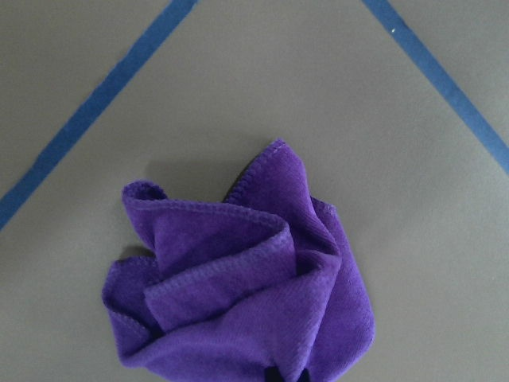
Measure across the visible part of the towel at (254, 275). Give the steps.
Physical size: about 13.5 cm
Edge pixels: (110, 318), (349, 247)
Size in pixels = sqrt((349 - 110)^2 + (318 - 247)^2) = 249 px
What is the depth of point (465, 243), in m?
0.236
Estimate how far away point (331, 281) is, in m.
0.166
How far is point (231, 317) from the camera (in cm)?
16.8
